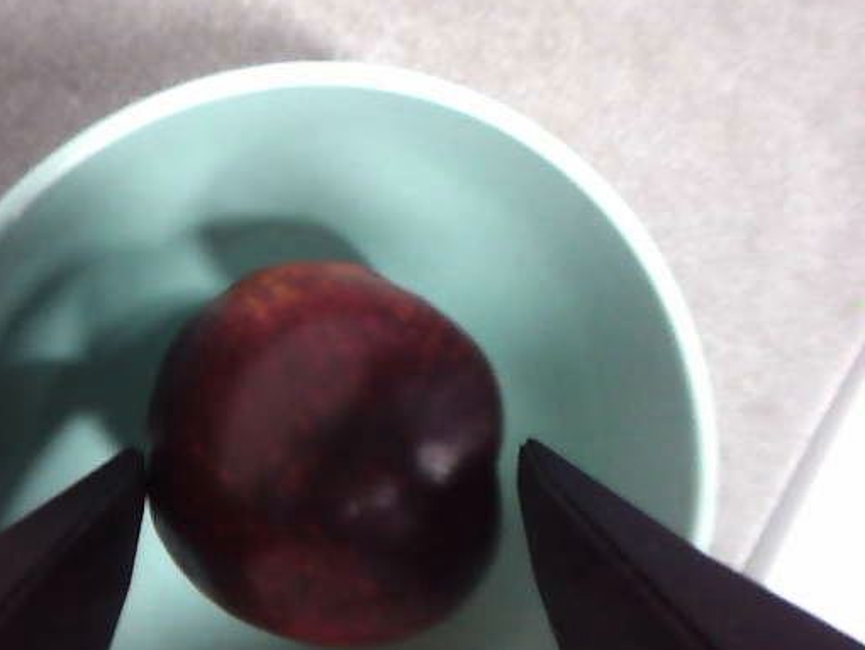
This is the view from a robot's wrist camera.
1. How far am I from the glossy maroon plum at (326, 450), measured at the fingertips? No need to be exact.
3 cm
